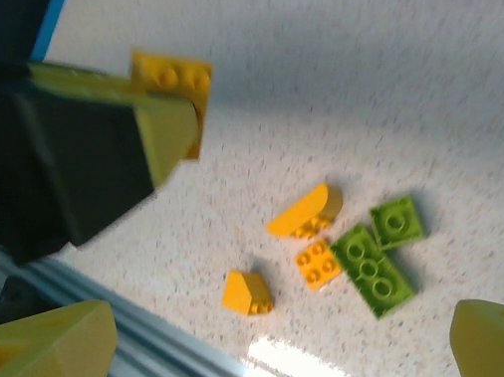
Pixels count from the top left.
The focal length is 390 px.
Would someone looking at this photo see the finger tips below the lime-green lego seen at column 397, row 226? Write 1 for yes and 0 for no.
1.

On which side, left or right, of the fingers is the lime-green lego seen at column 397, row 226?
Right.

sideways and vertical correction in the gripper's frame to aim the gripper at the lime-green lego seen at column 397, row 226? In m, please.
Right 0.085 m, down 0.085 m.

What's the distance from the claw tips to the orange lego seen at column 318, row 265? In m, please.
Approx. 0.225 m.

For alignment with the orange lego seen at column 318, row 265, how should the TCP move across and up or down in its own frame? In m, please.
Right 0.031 m, down 0.131 m.

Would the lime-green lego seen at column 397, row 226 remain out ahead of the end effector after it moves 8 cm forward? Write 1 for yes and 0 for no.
1

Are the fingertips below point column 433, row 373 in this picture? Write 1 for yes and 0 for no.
0.

